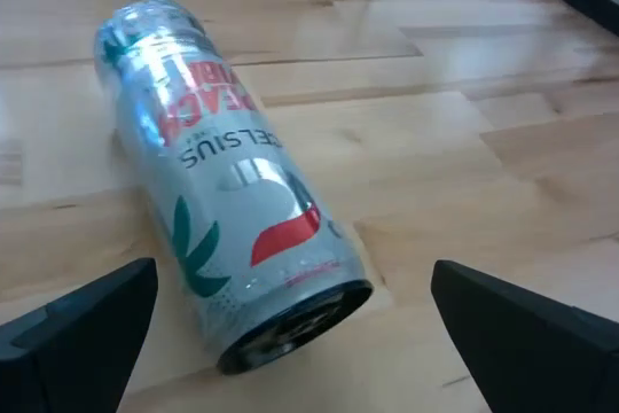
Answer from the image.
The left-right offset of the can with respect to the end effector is 0.6 cm left.
